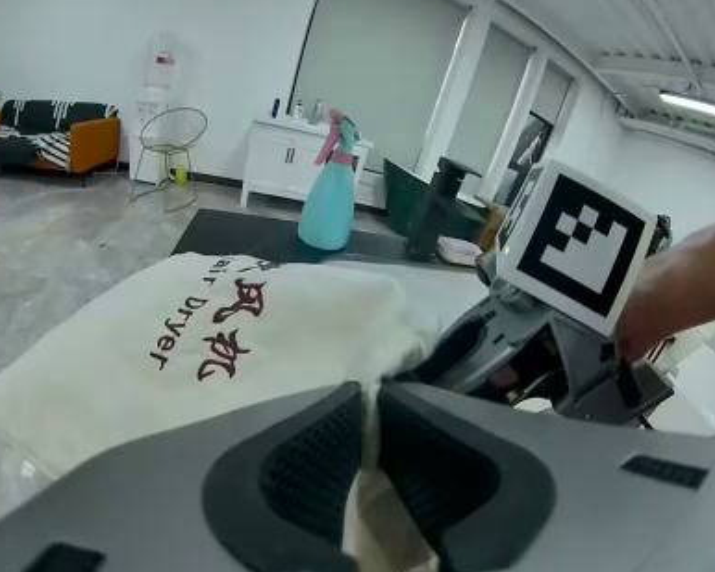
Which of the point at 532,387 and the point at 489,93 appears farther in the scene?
the point at 489,93

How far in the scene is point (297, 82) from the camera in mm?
2203

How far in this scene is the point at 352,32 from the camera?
2.016 metres

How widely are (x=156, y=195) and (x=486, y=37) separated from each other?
3.696 m

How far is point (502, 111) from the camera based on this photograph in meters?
2.711

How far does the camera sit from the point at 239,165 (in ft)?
7.994

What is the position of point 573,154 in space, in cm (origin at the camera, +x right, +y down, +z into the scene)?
(304.1, -176.6, 303.1)

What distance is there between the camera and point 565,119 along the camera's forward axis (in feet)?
9.139

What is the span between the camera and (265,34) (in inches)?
70.96

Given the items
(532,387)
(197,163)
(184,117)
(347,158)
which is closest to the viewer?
(532,387)

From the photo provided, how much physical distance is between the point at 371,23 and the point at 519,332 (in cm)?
315.0

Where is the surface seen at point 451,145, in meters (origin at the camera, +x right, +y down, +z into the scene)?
(1.080, -1.601, 2.842)

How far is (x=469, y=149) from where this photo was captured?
2913 mm

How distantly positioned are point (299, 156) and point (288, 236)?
1959 mm

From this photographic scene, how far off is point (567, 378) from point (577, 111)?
4493 millimetres

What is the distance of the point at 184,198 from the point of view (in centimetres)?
205.3

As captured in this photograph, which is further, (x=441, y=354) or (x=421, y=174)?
(x=421, y=174)

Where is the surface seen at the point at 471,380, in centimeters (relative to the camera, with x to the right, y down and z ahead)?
(6.0, 5.1, 14.0)

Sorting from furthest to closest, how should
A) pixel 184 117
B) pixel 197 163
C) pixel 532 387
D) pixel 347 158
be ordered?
pixel 197 163, pixel 184 117, pixel 347 158, pixel 532 387

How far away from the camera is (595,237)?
0.102m

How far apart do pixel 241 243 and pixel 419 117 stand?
9.838 ft

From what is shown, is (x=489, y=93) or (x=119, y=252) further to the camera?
(x=489, y=93)

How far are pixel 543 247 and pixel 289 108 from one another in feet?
9.274
